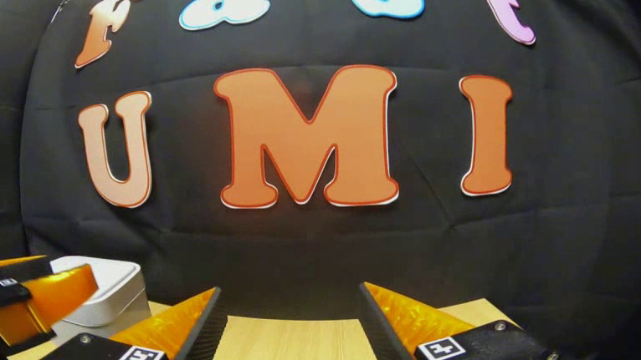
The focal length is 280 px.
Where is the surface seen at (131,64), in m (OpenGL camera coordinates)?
(-0.505, 0.363, -0.539)

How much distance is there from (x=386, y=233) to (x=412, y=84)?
41.4 centimetres

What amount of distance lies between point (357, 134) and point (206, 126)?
35.3 centimetres

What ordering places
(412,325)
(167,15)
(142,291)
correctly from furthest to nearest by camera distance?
(167,15), (142,291), (412,325)

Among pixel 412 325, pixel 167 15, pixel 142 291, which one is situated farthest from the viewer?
pixel 167 15

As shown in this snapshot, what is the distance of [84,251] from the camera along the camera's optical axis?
605 millimetres

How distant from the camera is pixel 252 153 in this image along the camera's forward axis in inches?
23.38

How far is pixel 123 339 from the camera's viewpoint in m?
0.07

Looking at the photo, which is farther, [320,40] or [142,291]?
[320,40]

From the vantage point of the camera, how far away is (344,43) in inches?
22.67

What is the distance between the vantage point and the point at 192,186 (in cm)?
60.0

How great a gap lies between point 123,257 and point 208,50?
725mm

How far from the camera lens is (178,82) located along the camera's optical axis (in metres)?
0.55

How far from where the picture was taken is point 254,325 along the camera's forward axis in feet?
2.36

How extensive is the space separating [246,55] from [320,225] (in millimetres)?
498

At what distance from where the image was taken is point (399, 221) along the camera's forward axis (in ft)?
2.10

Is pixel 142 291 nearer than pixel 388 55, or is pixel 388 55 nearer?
pixel 142 291

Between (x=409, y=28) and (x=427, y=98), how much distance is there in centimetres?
22.1

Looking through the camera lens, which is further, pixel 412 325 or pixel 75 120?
pixel 75 120

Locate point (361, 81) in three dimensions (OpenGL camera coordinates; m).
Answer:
(0.100, 0.255, -0.579)

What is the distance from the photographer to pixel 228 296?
26.44 inches

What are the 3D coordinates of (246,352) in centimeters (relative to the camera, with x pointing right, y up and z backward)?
(-18.6, -55.9, -59.5)

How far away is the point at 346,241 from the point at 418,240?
191 millimetres
